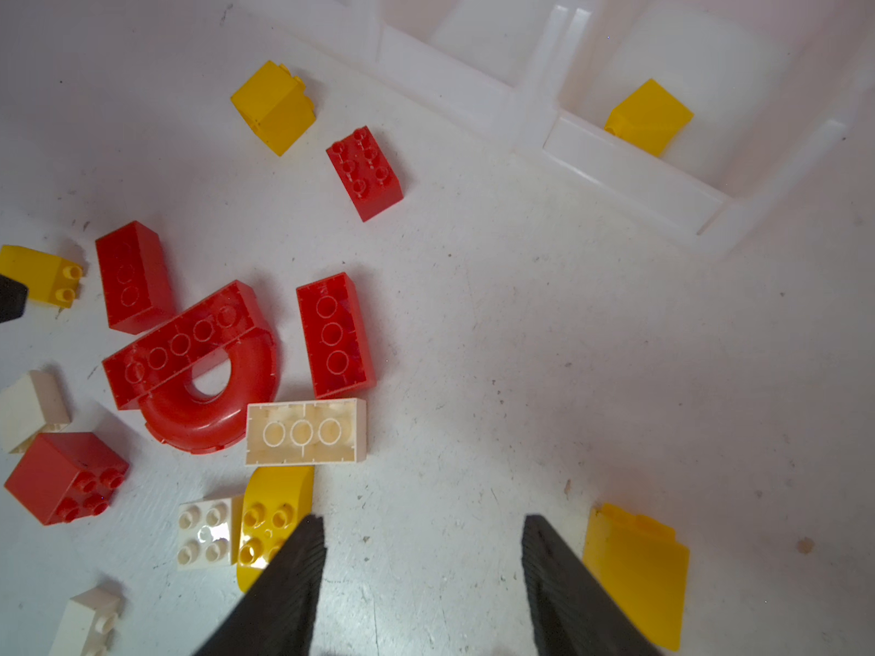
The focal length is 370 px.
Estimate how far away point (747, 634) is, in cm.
17.5
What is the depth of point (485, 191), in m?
0.25
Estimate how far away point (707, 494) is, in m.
0.19
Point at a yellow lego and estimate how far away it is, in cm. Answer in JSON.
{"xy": [272, 103], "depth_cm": 24.9}
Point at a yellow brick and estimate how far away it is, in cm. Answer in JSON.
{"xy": [647, 119], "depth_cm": 20.4}
